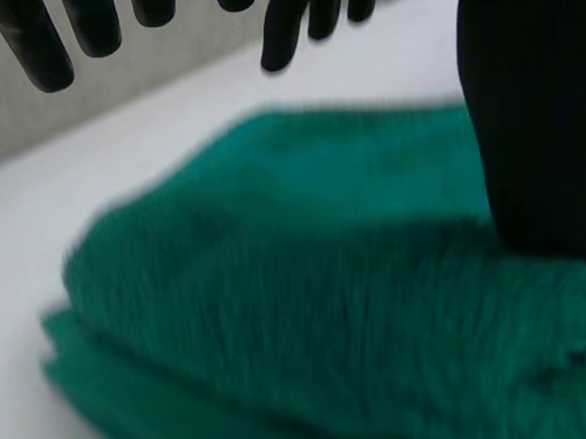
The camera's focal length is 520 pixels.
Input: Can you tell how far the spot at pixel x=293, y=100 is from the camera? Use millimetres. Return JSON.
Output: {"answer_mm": 443}
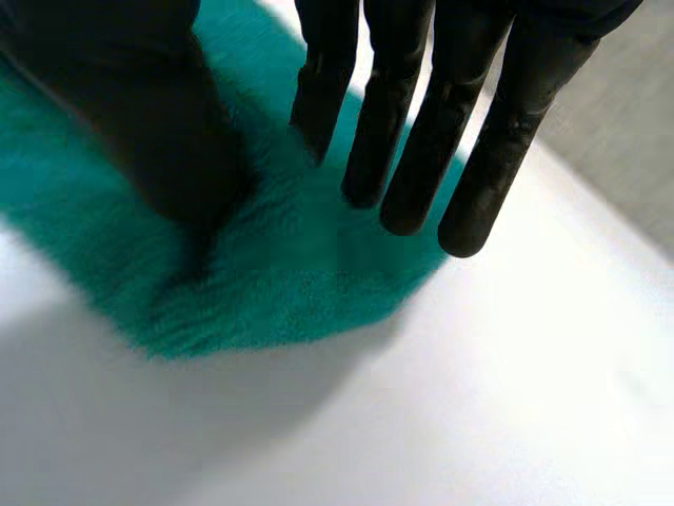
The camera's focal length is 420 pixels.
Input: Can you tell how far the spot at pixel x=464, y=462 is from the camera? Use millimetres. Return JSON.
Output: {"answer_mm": 142}
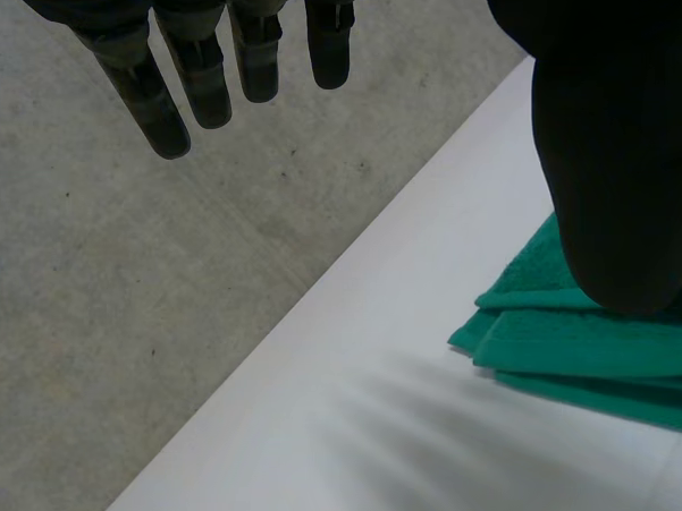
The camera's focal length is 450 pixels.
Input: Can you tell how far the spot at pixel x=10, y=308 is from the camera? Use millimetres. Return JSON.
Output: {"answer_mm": 531}
